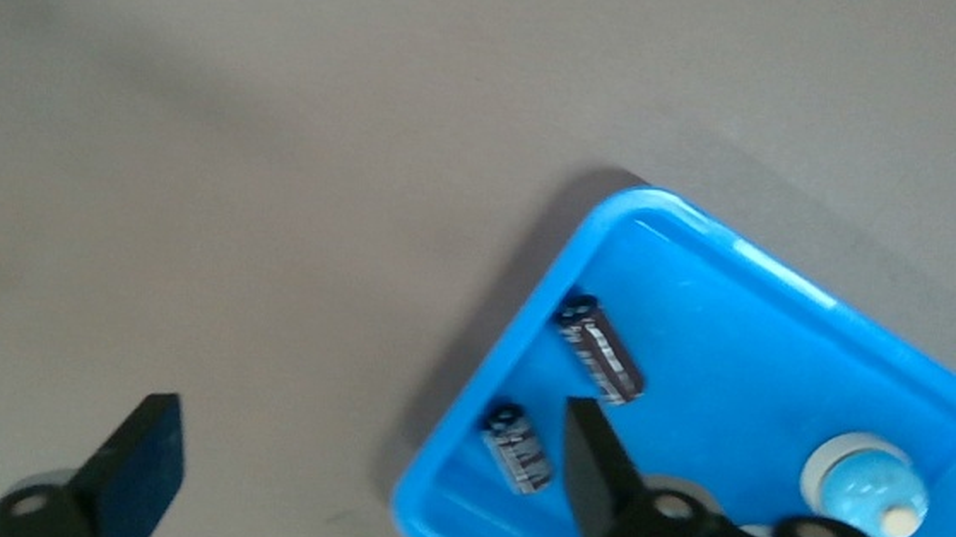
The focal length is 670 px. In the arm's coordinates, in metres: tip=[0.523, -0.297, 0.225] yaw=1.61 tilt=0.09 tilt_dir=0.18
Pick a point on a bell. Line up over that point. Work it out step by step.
Bell: at (871, 484)
Where the gripper would land: (391, 218)
Error right in the picture ~ 0.282 m
Error up in the picture ~ -0.159 m
Picture right, in the arm's axes = (cos(yaw), sin(yaw)) = (cos(1.61), sin(1.61)) = (-0.039, 0.999)
Picture up, in the arm's axes = (-sin(yaw), cos(yaw)) = (-0.999, -0.039)
Move = error right * picture right + error up * picture up = 0.282 * (-0.039, 0.999) + (-0.159) * (-0.999, -0.039) = (0.148, 0.288) m
Target = tip + move = (0.523, -0.297) + (0.148, 0.288) = (0.671, -0.009) m
Length of the move = sqrt(0.148**2 + 0.288**2) = 0.324 m
Lined up already (within 0.02 m)? 0.324 >= 0.02, so no
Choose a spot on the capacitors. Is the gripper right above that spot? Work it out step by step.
Capacitors: at (519, 443)
Where the gripper would land: (391, 218)
Error right in the picture ~ 0.073 m
Error up in the picture ~ -0.130 m
Picture right, in the arm's axes = (cos(yaw), sin(yaw)) = (cos(1.61), sin(1.61)) = (-0.039, 0.999)
Picture up, in the arm's axes = (-sin(yaw), cos(yaw)) = (-0.999, -0.039)
Move = error right * picture right + error up * picture up = 0.073 * (-0.039, 0.999) + (-0.130) * (-0.999, -0.039) = (0.127, 0.078) m
Target = tip + move = (0.523, -0.297) + (0.127, 0.078) = (0.650, -0.219) m
Length of the move = sqrt(0.127**2 + 0.078**2) = 0.149 m
Lined up (within 0.02 m)? 0.149 >= 0.02, so no
